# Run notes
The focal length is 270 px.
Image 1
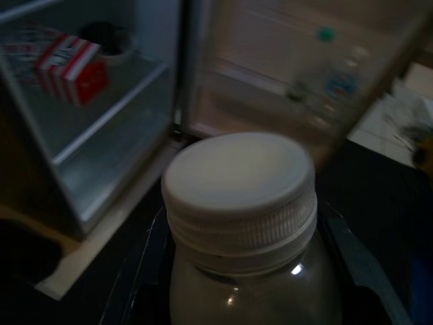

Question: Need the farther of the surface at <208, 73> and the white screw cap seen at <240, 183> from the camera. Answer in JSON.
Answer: {"answer": "surface at <208, 73>"}

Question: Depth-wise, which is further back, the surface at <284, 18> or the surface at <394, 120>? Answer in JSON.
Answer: {"answer": "surface at <394, 120>"}

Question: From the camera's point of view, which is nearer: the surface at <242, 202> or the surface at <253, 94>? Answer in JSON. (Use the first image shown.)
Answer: {"answer": "surface at <242, 202>"}

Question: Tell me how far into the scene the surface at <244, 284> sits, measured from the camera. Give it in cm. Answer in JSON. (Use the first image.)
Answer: {"answer_cm": 6.5}

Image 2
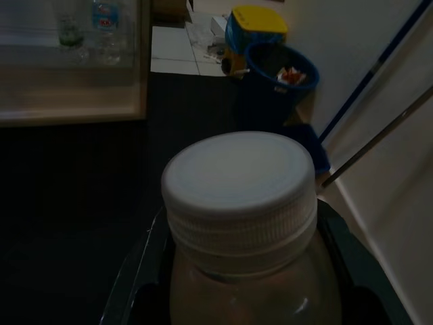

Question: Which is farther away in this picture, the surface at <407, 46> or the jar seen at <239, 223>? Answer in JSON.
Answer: {"answer": "surface at <407, 46>"}

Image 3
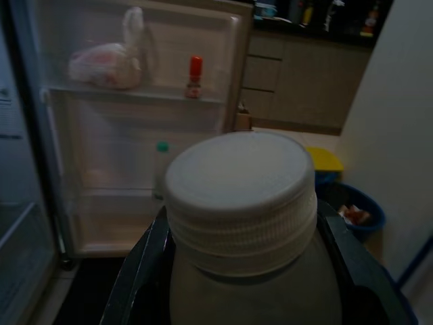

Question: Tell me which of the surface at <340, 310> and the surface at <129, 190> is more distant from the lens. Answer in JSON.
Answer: {"answer": "surface at <129, 190>"}

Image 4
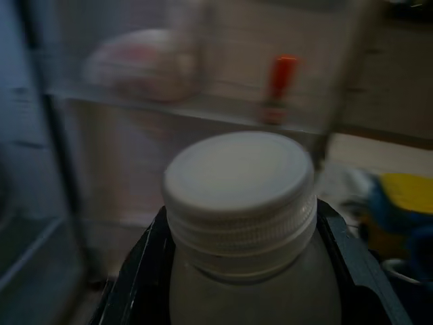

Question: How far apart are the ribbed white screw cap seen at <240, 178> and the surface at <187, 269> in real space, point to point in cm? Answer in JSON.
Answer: {"answer_cm": 2.8}

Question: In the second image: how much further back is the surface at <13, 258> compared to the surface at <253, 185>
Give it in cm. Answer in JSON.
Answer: {"answer_cm": 44.5}

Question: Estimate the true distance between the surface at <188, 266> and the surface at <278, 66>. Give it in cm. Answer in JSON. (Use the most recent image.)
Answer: {"answer_cm": 29.9}

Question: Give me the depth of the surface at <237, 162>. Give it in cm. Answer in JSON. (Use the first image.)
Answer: {"answer_cm": 7.0}

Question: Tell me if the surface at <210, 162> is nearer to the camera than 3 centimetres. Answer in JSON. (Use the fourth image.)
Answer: {"answer": false}

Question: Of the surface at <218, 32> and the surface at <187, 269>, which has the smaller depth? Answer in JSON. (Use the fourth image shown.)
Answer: {"answer": "surface at <187, 269>"}

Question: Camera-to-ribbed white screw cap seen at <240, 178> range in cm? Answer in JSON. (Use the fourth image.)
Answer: {"answer_cm": 6.5}

